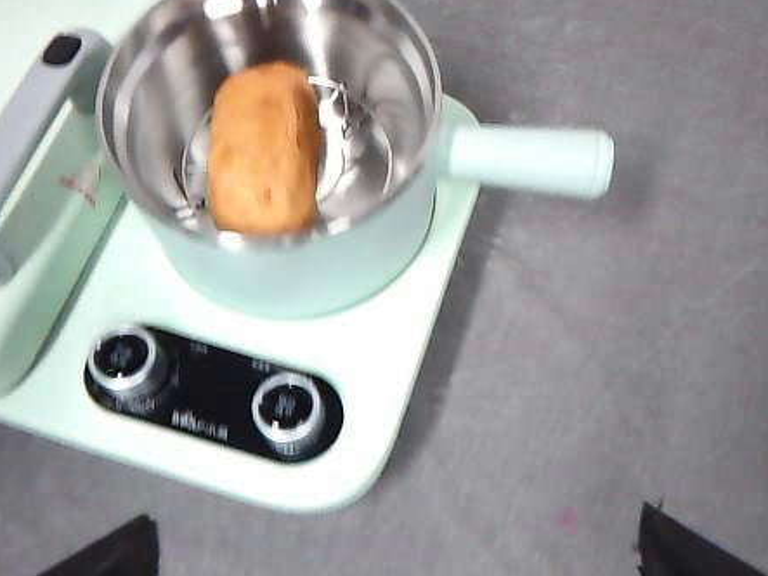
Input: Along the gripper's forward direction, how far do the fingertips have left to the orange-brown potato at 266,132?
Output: 10.0 inches
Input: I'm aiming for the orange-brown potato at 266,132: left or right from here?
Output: Left
